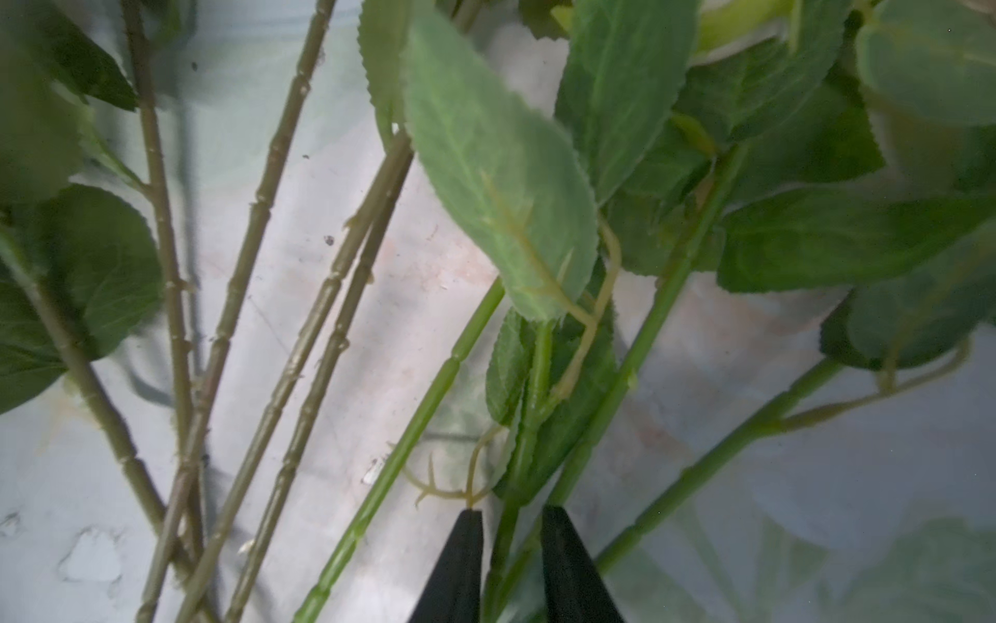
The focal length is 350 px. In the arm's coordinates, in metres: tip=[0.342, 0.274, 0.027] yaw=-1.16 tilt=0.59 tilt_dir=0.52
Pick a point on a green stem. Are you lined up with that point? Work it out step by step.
Green stem: pixel (327, 582)
Where the gripper would land: (505, 523)
Gap right in the picture ≈ -0.052 m
Gap up in the picture ≈ -0.019 m
Picture right, in the arm's axes = (cos(yaw), sin(yaw)) = (cos(-1.16), sin(-1.16)) = (0.399, -0.917)
Picture up, in the arm's axes = (-sin(yaw), cos(yaw)) = (0.917, 0.399)
Move = gap right × picture right + gap up × picture up = -0.052 × (0.399, -0.917) + (-0.019) × (0.917, 0.399) = (-0.038, 0.040) m
Target = tip + move = (0.342, 0.274) + (-0.038, 0.040) = (0.304, 0.314) m
Length of the move = √((-0.038)² + 0.040²) = 0.055 m
Lined up (within 0.02 m)? 0.055 ≥ 0.02, so no
